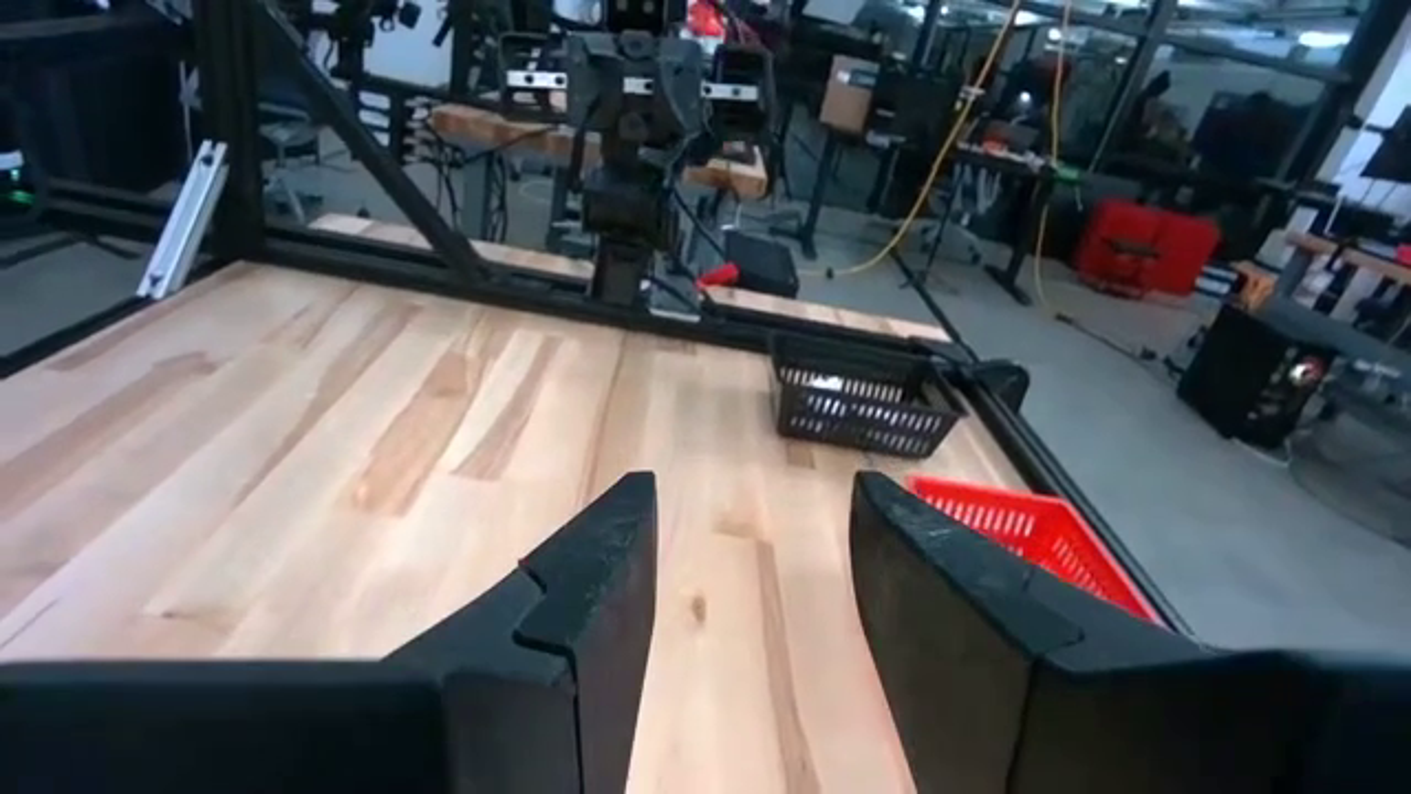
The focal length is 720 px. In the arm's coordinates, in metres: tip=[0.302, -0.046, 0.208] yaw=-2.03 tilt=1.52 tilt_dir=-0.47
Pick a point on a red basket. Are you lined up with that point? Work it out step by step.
Red basket: pixel (1030, 521)
Spot straight below the gripper: below the image
Gap right in the image ≈ 0.236 m
Gap up in the image ≈ 0.296 m
Image right, in the arm's axes = (cos(yaw), sin(yaw)) = (cos(-2.03), sin(-2.03)) = (-0.443, -0.896)
Image up, in the arm's axes = (-sin(yaw), cos(yaw)) = (0.896, -0.443)
Move = gap right * image right + gap up * image up = 0.236 * (-0.443, -0.896) + 0.296 * (0.896, -0.443) = (0.161, -0.343) m
New position = tip + move = (0.302, -0.046) + (0.161, -0.343) = (0.463, -0.389) m
Length of the move = sqrt(0.161^2 + (-0.343)^2) = 0.379 m
Lined up (within 0.02 m)? 0.379 >= 0.02, so no
